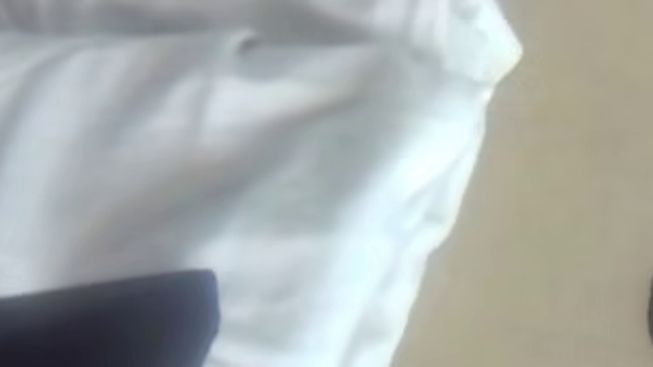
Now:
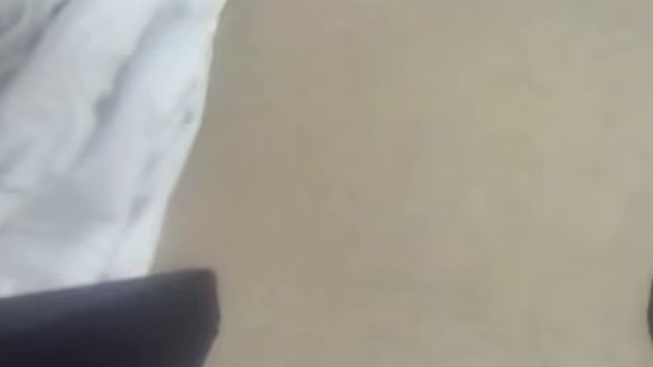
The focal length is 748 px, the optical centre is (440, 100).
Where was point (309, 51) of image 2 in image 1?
[540, 112]
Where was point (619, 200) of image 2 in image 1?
out of view
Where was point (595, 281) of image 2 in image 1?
out of view
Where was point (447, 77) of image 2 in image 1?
out of view
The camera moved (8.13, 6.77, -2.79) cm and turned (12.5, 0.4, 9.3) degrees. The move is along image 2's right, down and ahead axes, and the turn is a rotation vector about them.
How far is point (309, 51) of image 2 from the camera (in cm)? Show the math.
Same point in image 1: (540, 112)
Lens distortion: small
Without the rotation = (540, 112) rotated by (-12.5, -0.4, -9.3) degrees = (551, 261)
Parallax in x = 551 - 309 = 242 px
Pixels from centre = 551 - 440 = 111 px
Depth = (focal length * move right - pixels from centre * move ahead) / parallax = (748 * 8.13 - 111 * (-2.79)) / 242 = (6081.24 - (-309.69)) / 242 = 6390.93 / 242 = 26.4 cm
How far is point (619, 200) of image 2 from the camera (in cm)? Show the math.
Same point in image 1: out of view, so can't triangulate
Depth by eye: about 19.9 cm
